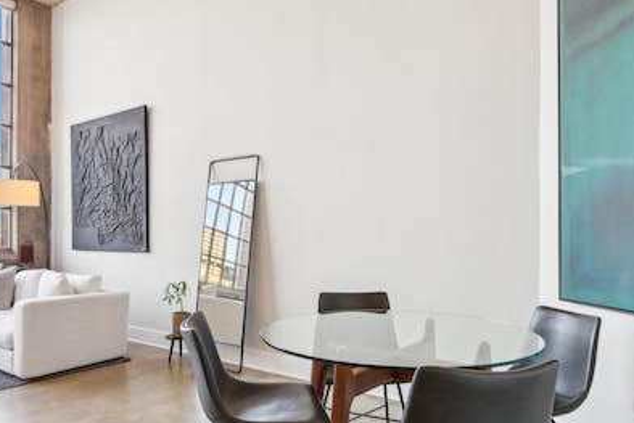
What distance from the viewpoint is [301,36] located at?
407 centimetres

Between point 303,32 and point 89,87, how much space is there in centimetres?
331

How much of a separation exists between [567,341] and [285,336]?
4.29 ft

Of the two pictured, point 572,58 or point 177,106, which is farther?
point 177,106

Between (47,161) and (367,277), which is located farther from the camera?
(47,161)

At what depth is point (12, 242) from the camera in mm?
6192

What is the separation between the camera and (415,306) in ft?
10.8

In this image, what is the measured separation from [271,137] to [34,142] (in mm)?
3932

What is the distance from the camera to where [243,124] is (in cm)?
445

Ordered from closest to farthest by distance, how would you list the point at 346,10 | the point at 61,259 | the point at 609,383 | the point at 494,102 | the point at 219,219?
the point at 609,383, the point at 494,102, the point at 346,10, the point at 219,219, the point at 61,259

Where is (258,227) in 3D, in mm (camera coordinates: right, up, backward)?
(-515, -146, -4269)

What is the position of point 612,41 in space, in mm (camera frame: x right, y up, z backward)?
(1355, 779, -2321)

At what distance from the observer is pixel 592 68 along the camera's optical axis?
2.44m

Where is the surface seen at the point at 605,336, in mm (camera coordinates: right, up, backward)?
(1393, -609, -2358)

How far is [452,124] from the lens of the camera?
3.21m

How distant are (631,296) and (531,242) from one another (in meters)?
0.73

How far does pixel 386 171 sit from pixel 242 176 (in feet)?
4.83

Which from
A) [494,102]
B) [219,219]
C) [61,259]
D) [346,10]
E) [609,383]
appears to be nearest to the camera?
[609,383]

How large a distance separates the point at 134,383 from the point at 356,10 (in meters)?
3.32

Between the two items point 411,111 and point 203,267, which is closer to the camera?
point 411,111

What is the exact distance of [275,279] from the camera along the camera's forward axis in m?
4.12

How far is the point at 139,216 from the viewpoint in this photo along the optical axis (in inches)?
209

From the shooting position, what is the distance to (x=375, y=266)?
3532mm
